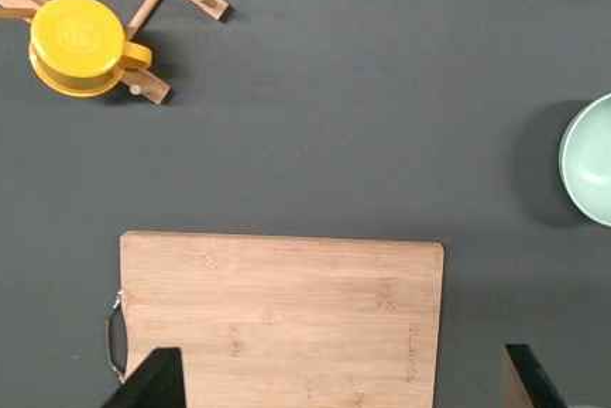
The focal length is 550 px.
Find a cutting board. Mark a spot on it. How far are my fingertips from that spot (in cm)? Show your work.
Where the fingertips would meet: at (345, 380), depth ≈ 16.4 cm
Cutting board: at (305, 336), depth ≈ 57.8 cm
Ahead = object depth − fingertip depth = 57.8 − 16.4 = 41.4 cm
Right of the fingertips ≈ -6.8 cm
Down from the fingertips ≈ 11.0 cm
Total distance = √(ahead² + right² + down²) = √(41.4² + (-6.8)² + 11.0²) = 43.4 cm
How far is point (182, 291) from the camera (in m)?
0.56
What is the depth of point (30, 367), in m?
0.58
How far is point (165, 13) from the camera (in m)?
0.53
